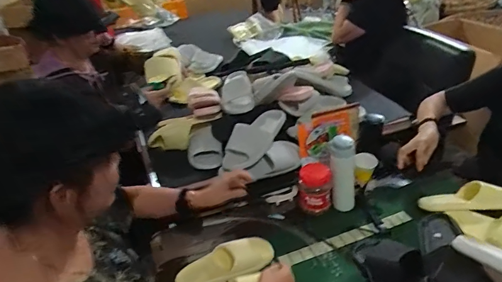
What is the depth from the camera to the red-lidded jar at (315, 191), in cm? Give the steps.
Edges: (315, 162), (315, 214)
True size across the view ≈ 15.6 cm
Size in pixels = 214 − 162 = 52 px
Focal length ≈ 370 px
Distance = focal length × true size / size in pixels = 370 × 15.6 / 52 = 111.0 cm
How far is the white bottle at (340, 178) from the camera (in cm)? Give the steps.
Edges: (341, 134), (345, 212)
True size across the view ≈ 22.4 cm
Size in pixels = √((345 − 341)² + (212 − 134)²) = 78 px
Distance = focal length × true size / size in pixels = 370 × 22.4 / 78 = 106.3 cm
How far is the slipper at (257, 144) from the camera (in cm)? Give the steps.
Edges: (220, 169), (285, 113)
True size across the view ≈ 26.6 cm
Size in pixels = √((285 − 220)² + (169 − 113)²) = 86 px
Distance = focal length × true size / size in pixels = 370 × 26.6 / 86 = 114.4 cm
